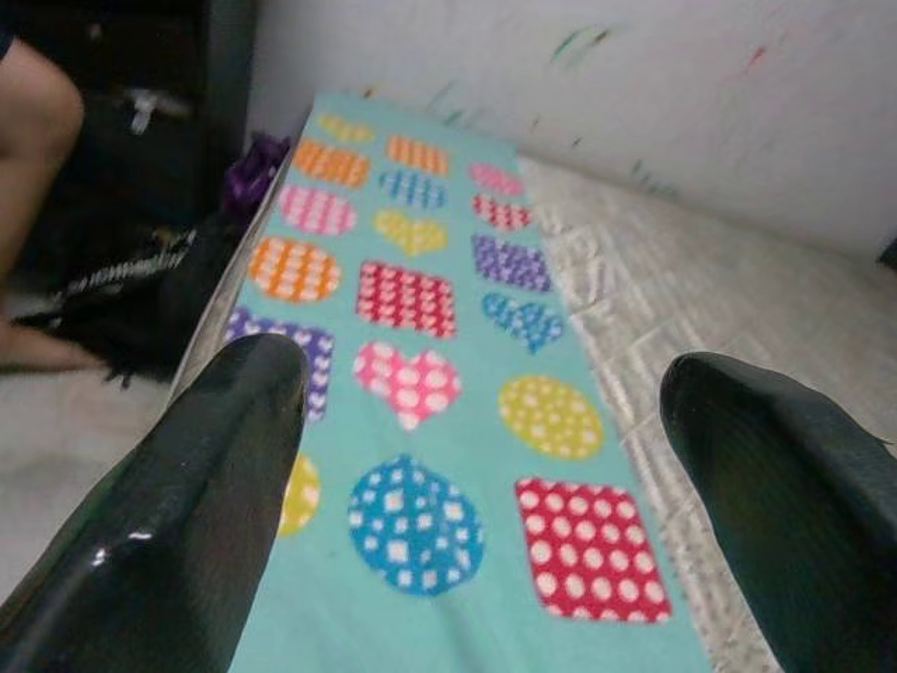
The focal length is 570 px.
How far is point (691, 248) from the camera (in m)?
1.291
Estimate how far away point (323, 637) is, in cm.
40.8
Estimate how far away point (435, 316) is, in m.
0.768
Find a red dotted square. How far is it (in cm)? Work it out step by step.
Location: (593, 564)
Opposite edges: (581, 485), (606, 620)
Size in the image = √((606 − 581)² + (620 − 485)²) = 137 px
Actual size ≈ 14.0 cm
Depth = focal length × actual size / size in the image = 570 × 14.0 / 137 = 58.2 cm
